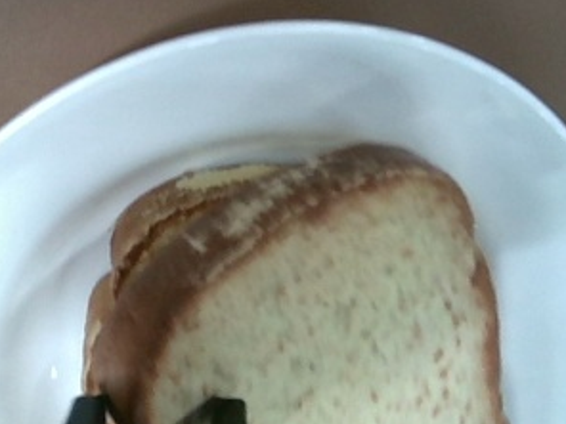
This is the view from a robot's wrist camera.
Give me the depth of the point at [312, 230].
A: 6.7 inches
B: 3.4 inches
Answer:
A: 6.7 inches
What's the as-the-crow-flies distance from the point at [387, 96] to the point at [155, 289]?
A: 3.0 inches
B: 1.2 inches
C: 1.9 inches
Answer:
A: 3.0 inches
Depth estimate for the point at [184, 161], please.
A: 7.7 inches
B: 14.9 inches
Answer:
A: 7.7 inches
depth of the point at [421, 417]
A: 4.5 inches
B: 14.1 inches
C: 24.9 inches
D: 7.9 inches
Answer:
D: 7.9 inches
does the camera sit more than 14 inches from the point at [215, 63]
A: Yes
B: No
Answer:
B: No
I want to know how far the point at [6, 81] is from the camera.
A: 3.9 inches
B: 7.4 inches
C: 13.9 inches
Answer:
B: 7.4 inches
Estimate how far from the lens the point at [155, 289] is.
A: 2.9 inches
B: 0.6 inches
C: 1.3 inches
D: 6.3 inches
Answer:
D: 6.3 inches
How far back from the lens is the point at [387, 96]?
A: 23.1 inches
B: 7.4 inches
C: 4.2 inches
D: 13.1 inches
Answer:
B: 7.4 inches
